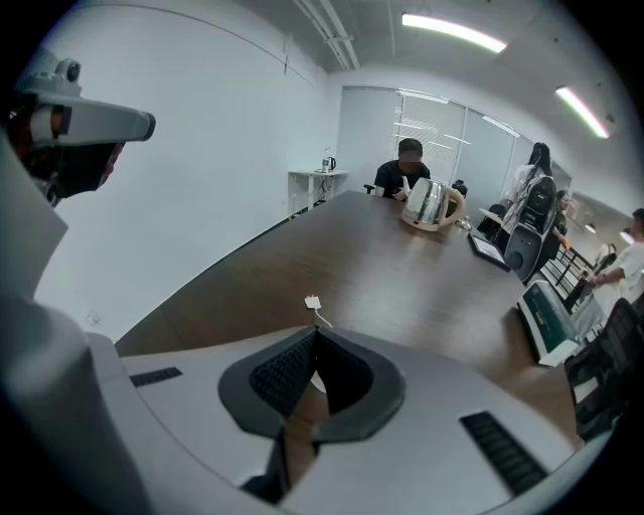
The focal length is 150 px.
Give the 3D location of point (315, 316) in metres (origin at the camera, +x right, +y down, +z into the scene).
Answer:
(-0.006, 0.087, 0.201)

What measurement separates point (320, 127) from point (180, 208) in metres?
2.57

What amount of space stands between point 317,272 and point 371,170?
2.99 meters

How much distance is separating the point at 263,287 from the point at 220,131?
1487mm

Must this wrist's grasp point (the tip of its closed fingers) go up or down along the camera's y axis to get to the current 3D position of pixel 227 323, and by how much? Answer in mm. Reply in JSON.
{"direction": "down", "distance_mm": 41}

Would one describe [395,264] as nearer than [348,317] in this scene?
No

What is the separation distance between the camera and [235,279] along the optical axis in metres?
0.24

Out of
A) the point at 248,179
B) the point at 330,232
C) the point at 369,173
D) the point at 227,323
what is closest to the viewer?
the point at 227,323

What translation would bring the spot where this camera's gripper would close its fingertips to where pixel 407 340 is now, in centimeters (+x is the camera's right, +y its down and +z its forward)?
(12.4, 6.4, 6.5)

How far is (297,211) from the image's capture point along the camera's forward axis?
251.5 cm

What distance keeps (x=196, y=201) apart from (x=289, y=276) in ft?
4.21

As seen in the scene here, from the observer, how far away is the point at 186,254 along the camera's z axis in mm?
1034

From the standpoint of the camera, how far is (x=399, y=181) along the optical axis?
121.7cm

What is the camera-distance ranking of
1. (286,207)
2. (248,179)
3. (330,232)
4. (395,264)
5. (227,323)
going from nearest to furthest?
1. (227,323)
2. (395,264)
3. (330,232)
4. (248,179)
5. (286,207)

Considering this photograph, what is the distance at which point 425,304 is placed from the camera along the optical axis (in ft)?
0.73

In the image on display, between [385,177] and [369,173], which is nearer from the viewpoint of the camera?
[385,177]

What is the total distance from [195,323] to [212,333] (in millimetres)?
34

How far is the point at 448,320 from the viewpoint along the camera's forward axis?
19.3 centimetres

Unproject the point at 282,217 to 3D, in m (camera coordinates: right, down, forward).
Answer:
(-0.555, -0.530, 2.182)

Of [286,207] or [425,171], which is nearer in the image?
[425,171]

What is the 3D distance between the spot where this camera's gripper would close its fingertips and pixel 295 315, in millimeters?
102

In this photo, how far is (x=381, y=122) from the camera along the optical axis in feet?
6.81

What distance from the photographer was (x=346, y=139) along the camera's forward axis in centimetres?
245.8

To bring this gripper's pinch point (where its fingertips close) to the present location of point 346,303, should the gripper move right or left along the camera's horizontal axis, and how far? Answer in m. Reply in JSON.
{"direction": "right", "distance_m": 0.048}

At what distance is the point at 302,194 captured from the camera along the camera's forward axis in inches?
98.00

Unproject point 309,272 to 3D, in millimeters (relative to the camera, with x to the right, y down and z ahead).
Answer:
(-19, 34, 275)

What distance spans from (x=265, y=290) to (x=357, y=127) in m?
3.23
